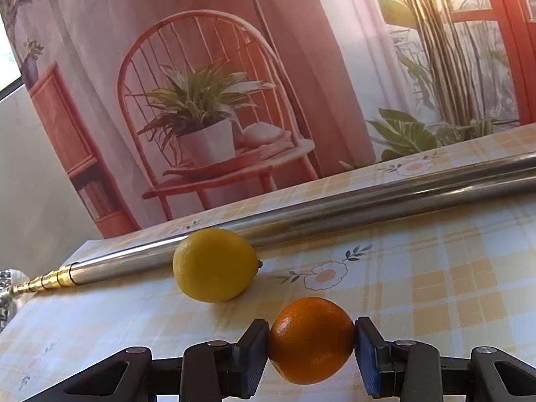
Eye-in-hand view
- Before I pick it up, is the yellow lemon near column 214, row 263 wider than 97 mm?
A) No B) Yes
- A
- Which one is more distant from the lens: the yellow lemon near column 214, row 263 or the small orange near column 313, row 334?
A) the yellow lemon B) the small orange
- A
